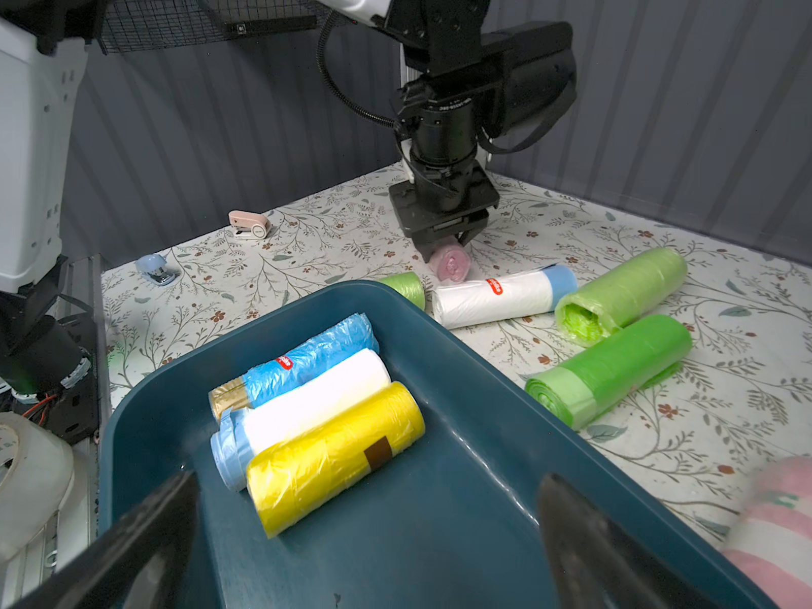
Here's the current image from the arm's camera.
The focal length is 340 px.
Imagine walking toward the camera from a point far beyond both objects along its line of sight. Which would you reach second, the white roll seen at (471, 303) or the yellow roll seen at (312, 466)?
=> the yellow roll
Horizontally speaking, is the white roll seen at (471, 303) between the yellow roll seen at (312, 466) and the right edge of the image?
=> yes
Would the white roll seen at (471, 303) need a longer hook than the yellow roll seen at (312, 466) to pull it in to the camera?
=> yes
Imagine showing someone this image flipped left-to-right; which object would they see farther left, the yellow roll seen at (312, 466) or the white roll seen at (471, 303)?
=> the white roll
